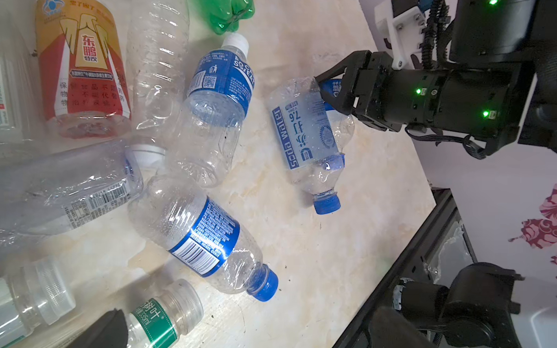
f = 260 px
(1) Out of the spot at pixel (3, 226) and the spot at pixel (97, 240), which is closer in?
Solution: The spot at pixel (3, 226).
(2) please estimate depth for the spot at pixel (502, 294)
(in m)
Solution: 0.35 meters.
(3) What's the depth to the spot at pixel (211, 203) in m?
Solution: 0.23 meters.
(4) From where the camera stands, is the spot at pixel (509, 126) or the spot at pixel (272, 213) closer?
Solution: The spot at pixel (509, 126).
